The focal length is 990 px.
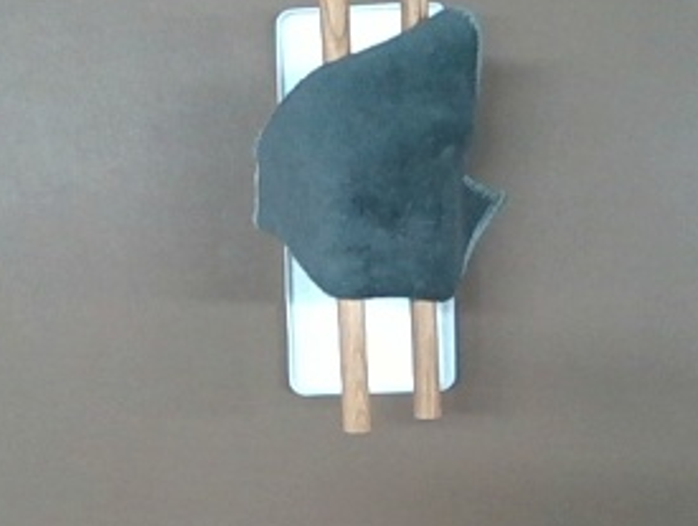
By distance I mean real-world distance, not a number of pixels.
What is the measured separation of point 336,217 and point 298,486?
220mm

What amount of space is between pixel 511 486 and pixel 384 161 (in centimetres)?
25.4

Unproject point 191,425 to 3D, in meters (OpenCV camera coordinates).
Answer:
(-0.104, 0.107, 0.635)

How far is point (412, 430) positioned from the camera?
2.086 feet

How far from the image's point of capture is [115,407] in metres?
0.63

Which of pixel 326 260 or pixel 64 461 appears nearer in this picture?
pixel 326 260

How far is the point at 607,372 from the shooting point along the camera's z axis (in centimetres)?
63.6

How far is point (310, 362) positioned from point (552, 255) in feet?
0.55

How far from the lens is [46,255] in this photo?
2.071 ft

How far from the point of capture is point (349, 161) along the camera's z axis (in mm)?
495

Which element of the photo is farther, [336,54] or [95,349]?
[95,349]

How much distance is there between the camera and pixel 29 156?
62.9 centimetres

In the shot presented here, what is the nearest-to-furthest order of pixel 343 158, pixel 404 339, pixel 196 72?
pixel 343 158 → pixel 404 339 → pixel 196 72

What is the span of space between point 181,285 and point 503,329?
20.9cm

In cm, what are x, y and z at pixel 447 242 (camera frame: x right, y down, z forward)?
(5.2, -1.0, 53.6)

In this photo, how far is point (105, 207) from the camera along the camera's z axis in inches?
24.85

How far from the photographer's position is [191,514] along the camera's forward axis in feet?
2.08

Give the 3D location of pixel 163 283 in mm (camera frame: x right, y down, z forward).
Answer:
(-120, 14, 633)

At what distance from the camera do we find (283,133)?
0.52 metres

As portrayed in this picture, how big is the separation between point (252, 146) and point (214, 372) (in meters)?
0.15

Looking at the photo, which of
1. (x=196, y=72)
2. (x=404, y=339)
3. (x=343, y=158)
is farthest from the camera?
(x=196, y=72)

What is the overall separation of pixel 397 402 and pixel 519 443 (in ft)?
0.27
